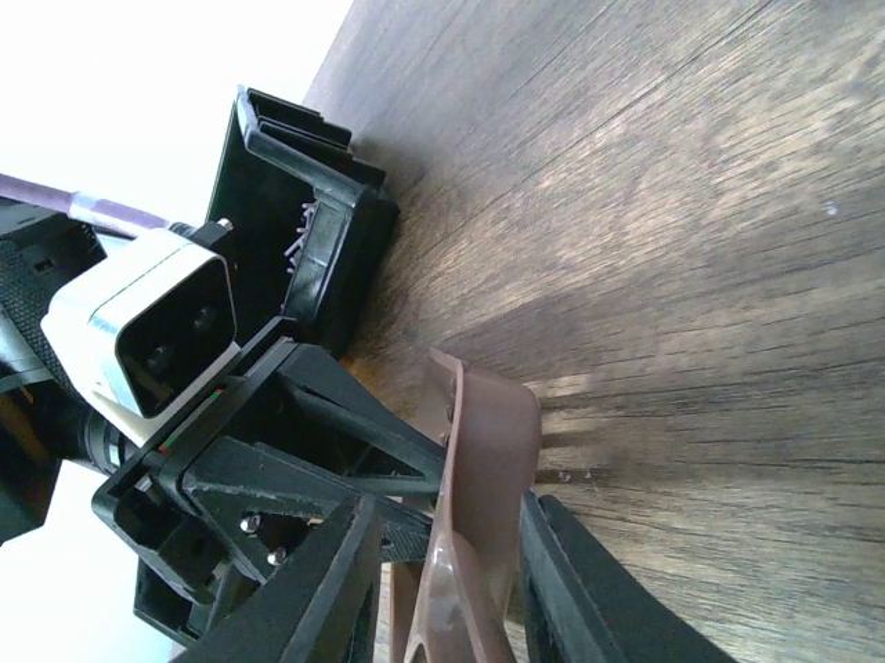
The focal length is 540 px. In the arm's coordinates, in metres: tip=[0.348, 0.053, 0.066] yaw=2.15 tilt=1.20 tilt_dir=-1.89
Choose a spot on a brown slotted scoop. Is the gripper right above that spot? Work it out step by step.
Brown slotted scoop: at (450, 600)
Where the gripper would land: (656, 532)
Offset right in the image ≈ -0.008 m
Offset up in the image ≈ -0.013 m
Image right, in the arm's axes = (cos(yaw), sin(yaw)) = (cos(2.15), sin(2.15)) = (-0.547, 0.837)
Image up, in the arm's axes = (-sin(yaw), cos(yaw)) = (-0.837, -0.547)
Move = offset right * image right + offset up * image up = -0.008 * (-0.547, 0.837) + (-0.013) * (-0.837, -0.547) = (0.015, 0.000) m
Target = tip + move = (0.348, 0.053) + (0.015, 0.000) = (0.363, 0.053) m
Distance to move = sqrt(0.015^2 + 0.000^2) = 0.015 m
Lined up (within 0.02 m)? 0.015 < 0.02, so yes
